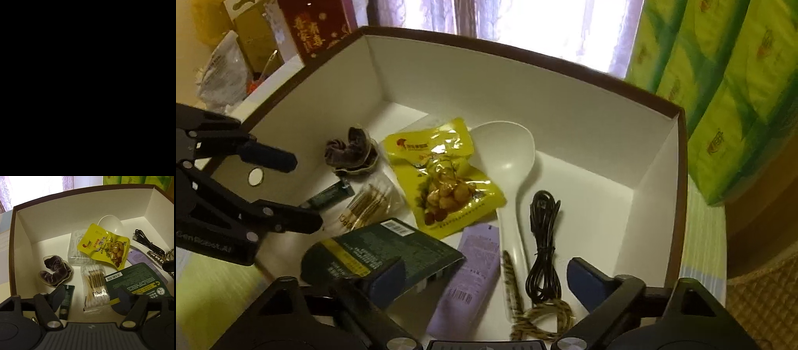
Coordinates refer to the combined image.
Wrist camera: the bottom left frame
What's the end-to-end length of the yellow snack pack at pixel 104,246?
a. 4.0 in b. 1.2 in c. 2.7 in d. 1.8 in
a
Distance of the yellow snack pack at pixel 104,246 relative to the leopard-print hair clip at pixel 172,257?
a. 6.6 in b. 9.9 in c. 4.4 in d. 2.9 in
a
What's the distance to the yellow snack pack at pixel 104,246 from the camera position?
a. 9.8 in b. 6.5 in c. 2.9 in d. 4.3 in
a
